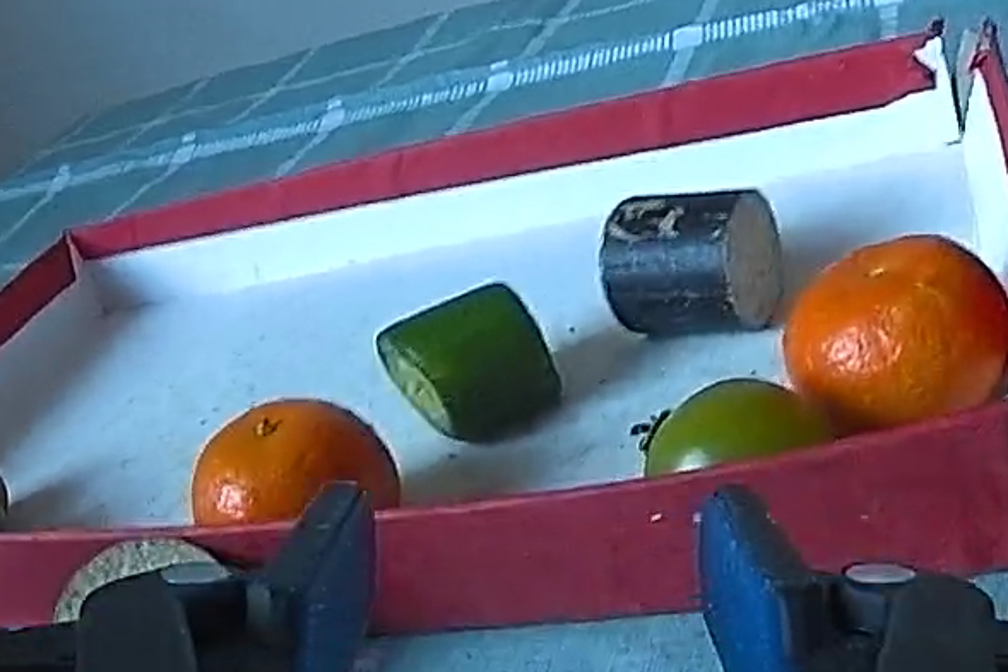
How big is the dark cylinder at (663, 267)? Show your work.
True size ≈ 4.4 cm
Endpoints: (599, 272), (783, 258)
Size in the image = sqrt((783 - 599)^2 + (272 - 258)^2) = 185 px
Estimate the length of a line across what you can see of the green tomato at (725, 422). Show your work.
True size ≈ 3.0 cm
Endpoints: (648, 437), (816, 406)
Size in the image = sqrt((816 - 648)^2 + (437 - 406)^2) = 171 px
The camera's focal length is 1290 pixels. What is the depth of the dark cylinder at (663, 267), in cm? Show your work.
Distance = focal length * true size / size in the image = 1290 * 4.4 / 185 = 30.7 cm
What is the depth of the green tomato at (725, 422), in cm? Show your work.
Distance = focal length * true size / size in the image = 1290 * 3.0 / 171 = 22.6 cm
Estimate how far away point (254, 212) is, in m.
0.429
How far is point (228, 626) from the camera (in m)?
0.093
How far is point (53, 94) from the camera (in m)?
1.005
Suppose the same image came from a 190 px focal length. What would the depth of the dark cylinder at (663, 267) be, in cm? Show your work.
Distance = focal length * true size / size in the image = 190 * 4.4 / 185 = 4.5 cm
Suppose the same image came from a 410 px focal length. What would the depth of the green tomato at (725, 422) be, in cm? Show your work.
Distance = focal length * true size / size in the image = 410 * 3.0 / 171 = 7.2 cm
